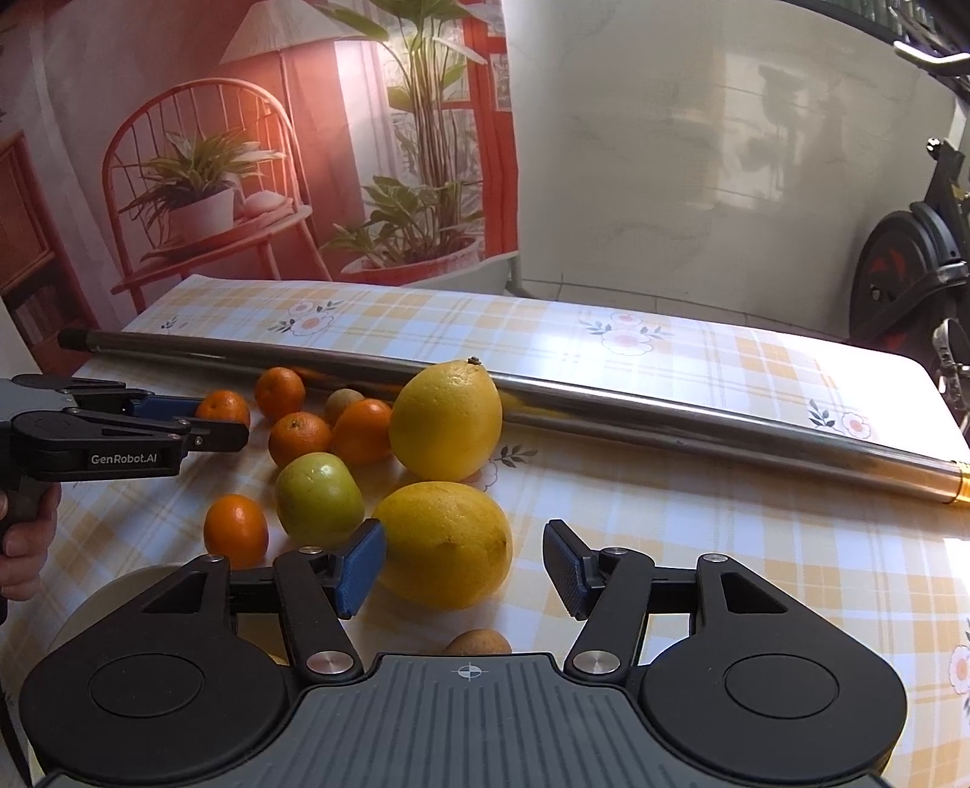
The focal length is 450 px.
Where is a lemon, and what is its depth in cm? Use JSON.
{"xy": [449, 537], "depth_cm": 16.3}
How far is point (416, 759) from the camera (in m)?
0.040
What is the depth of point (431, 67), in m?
0.721
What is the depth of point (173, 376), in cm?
35.6
